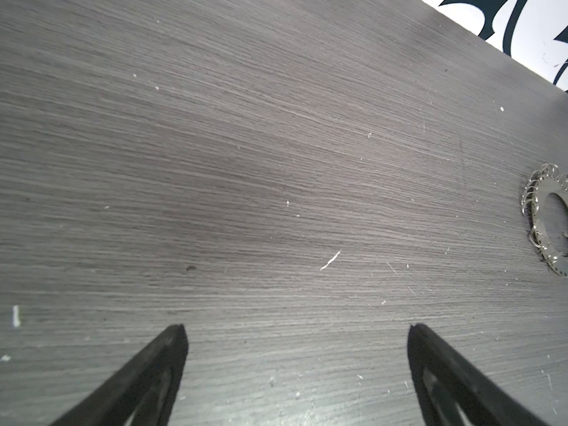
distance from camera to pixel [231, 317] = 16 cm
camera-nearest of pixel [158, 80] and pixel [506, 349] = pixel [158, 80]
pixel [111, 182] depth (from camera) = 15 cm
